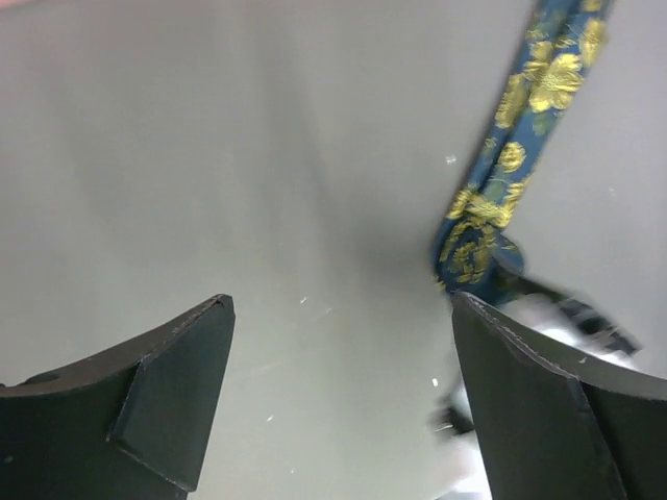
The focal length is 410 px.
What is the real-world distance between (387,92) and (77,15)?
19.0 centimetres

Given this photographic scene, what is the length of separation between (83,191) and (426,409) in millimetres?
308

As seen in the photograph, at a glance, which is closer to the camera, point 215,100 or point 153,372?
point 153,372

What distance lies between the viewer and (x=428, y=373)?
0.346 m

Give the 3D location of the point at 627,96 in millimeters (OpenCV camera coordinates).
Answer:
(264, -141, 368)

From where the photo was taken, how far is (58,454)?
0.199 ft

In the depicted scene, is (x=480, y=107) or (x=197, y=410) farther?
(x=480, y=107)

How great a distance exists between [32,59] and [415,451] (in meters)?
0.389

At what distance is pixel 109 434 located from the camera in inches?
2.82

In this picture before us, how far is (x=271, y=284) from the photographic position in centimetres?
28.5

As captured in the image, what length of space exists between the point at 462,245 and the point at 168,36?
0.783 feet

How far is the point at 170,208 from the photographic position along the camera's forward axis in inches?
9.96

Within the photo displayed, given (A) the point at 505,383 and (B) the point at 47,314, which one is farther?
(B) the point at 47,314

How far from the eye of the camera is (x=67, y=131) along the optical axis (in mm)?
227

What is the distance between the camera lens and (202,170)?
256mm

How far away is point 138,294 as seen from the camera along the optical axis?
0.256 metres

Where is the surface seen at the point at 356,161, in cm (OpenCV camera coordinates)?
(1.3, -6.3, 29.0)

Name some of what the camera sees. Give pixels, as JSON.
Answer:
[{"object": "tie", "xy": [511, 156]}]
